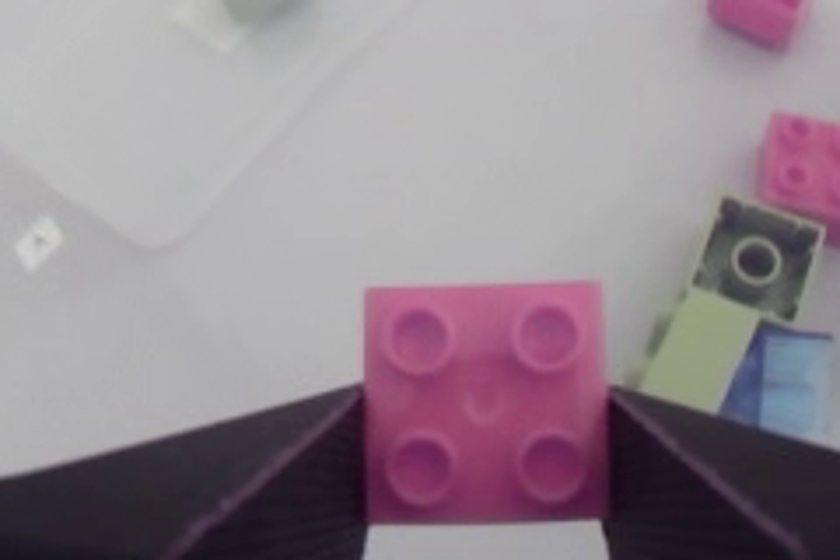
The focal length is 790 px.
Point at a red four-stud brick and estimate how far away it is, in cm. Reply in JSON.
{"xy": [488, 400], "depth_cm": 10.1}
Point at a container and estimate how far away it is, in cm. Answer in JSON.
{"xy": [64, 8], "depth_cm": 15.5}
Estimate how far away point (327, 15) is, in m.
0.283
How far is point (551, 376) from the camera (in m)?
0.102
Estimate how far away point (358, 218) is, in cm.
24.2
